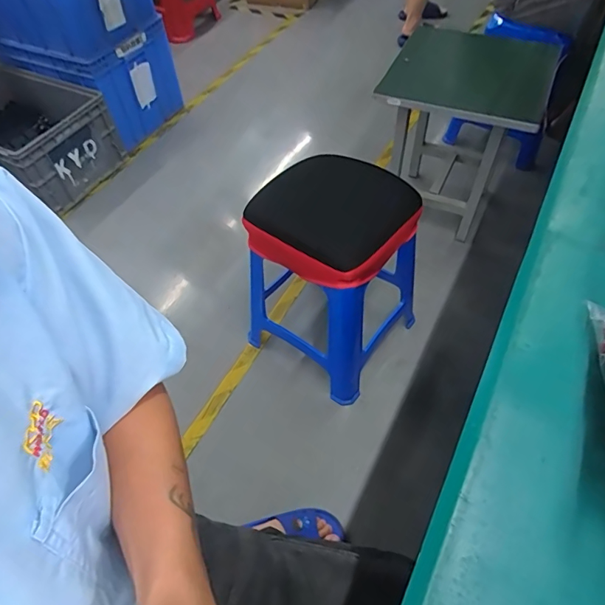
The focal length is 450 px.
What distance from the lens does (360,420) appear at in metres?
1.120

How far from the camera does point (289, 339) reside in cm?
111.2

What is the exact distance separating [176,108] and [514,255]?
1444 mm

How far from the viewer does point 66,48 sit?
1478 millimetres

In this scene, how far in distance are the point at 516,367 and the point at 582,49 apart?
124.8 cm

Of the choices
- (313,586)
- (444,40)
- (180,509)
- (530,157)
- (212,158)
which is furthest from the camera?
(212,158)

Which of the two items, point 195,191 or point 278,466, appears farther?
point 195,191

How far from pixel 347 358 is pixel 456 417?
0.289 m

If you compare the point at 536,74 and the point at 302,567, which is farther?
the point at 536,74

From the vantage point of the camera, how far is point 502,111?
3.617 feet

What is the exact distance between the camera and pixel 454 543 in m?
0.292

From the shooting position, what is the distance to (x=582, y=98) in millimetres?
596

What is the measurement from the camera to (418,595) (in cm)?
28.0

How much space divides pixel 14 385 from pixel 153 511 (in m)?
0.120

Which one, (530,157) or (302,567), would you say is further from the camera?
(530,157)

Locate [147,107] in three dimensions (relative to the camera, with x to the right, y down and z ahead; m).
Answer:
(-0.600, -0.757, 1.746)

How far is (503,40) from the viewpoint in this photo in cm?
119.0

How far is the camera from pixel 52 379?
27.5cm

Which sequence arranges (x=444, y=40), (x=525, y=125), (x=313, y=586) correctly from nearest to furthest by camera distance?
(x=313, y=586)
(x=525, y=125)
(x=444, y=40)

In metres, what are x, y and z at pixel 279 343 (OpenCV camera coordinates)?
(-0.062, 0.114, 1.238)

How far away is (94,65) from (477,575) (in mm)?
1769

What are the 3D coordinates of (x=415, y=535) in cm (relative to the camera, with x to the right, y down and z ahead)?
(23.7, 49.1, 93.8)

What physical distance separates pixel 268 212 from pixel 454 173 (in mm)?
860
